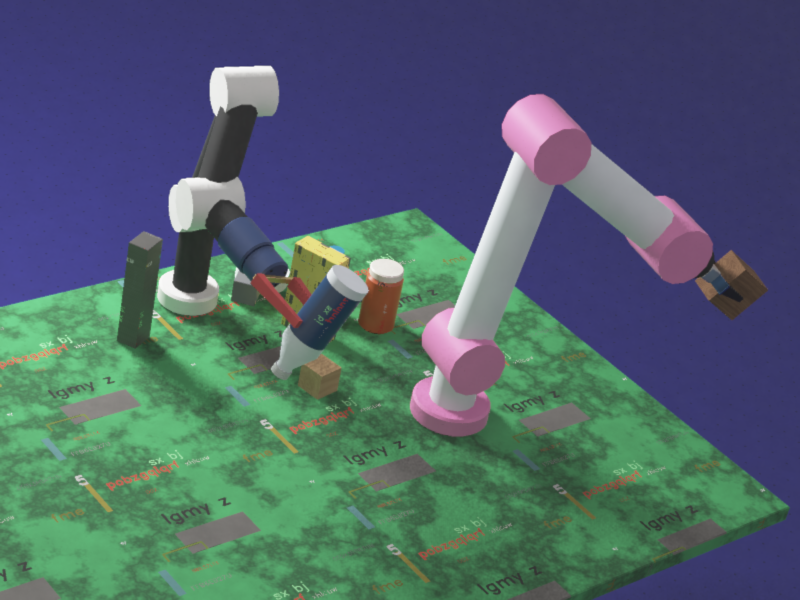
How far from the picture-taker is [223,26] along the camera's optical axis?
623.1 centimetres

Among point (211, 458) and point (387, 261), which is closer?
point (211, 458)

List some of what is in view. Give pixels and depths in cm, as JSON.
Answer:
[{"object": "jar", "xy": [381, 296], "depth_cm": 355.0}]

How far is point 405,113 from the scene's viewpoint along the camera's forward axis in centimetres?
595.5

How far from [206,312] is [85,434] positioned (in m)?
0.424

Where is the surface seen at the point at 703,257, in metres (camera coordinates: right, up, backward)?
(0.495, 0.069, -3.295)

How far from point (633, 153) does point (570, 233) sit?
584mm

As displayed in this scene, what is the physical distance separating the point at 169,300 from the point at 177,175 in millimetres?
1920

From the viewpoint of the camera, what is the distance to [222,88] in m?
3.215

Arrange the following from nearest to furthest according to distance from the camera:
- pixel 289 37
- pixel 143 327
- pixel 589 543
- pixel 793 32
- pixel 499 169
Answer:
pixel 589 543
pixel 143 327
pixel 499 169
pixel 289 37
pixel 793 32

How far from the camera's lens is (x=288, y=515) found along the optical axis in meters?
3.126

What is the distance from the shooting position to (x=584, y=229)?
5559 mm

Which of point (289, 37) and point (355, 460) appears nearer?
point (355, 460)

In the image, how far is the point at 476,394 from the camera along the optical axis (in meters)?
3.401

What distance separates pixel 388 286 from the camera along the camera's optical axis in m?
3.540

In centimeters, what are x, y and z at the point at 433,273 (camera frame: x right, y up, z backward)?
(6.3, 5.0, -380.8)

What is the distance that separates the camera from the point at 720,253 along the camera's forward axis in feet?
18.313

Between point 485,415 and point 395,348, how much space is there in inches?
10.19
